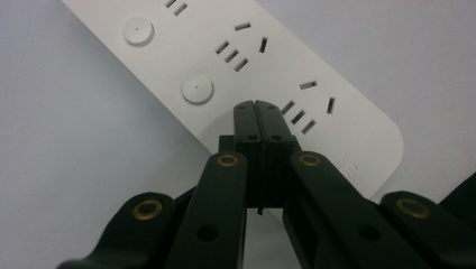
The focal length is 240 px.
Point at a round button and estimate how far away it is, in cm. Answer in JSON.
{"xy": [197, 89], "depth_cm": 11.2}
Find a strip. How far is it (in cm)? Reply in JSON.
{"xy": [236, 67], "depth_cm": 11.6}
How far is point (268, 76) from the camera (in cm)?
11.4
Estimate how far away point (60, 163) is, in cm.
14.4
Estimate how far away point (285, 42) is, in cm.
11.7
